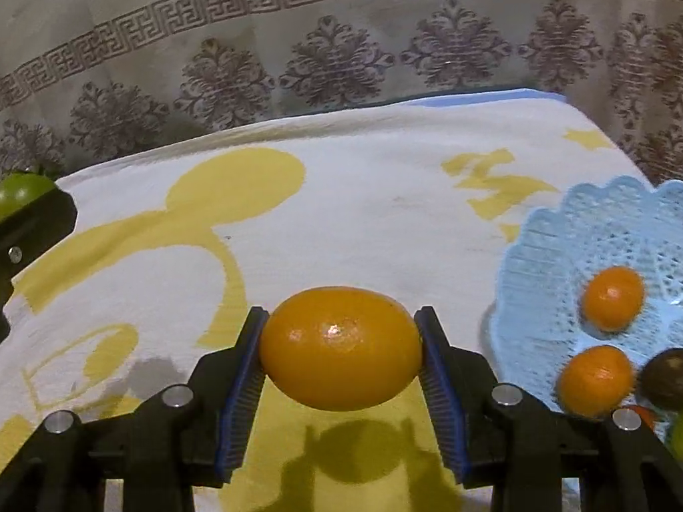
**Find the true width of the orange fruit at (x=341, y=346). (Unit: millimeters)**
To fit around the orange fruit at (x=341, y=346), the fingers should spread 42 millimeters.

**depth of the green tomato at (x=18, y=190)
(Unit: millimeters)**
The green tomato at (x=18, y=190) is at a depth of 124 millimeters.

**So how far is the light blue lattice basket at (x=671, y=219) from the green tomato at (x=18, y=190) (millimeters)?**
In the real scene, the light blue lattice basket at (x=671, y=219) and the green tomato at (x=18, y=190) are separated by 356 millimeters, point to point.

